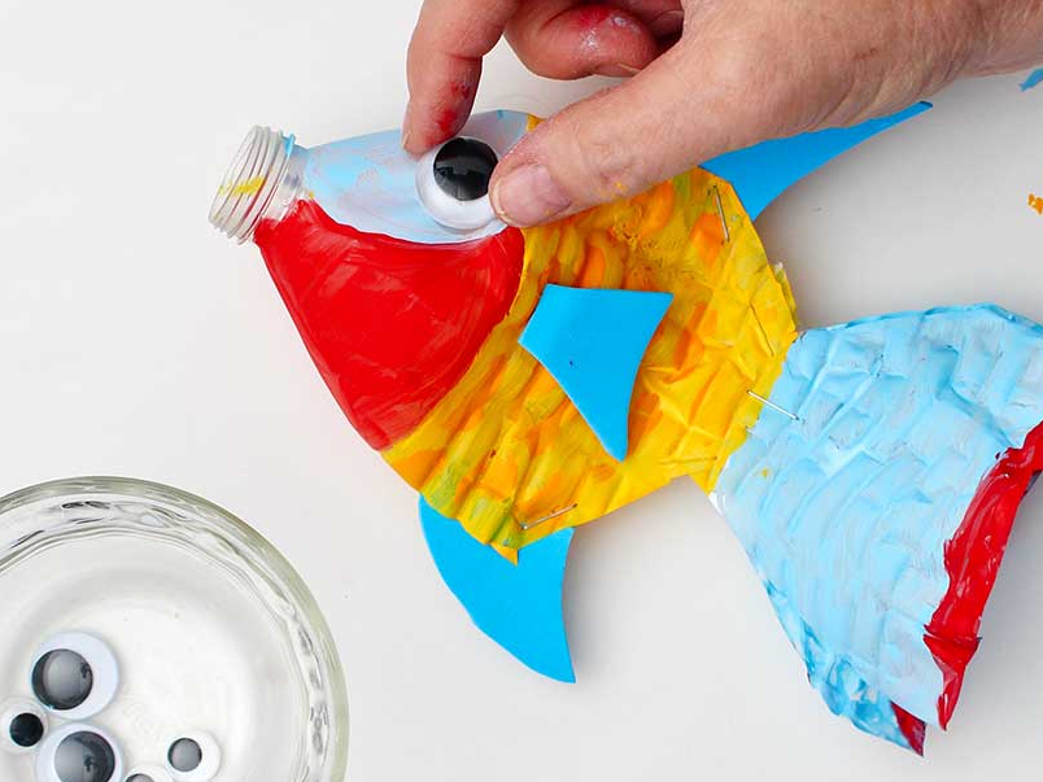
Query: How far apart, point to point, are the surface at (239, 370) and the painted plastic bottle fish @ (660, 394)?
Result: about 0.094m
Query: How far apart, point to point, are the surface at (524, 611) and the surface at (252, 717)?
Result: about 0.064m
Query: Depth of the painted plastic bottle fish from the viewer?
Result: about 0.501m
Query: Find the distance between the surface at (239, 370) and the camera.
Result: about 0.513m
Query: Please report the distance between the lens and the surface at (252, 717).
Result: about 0.493m
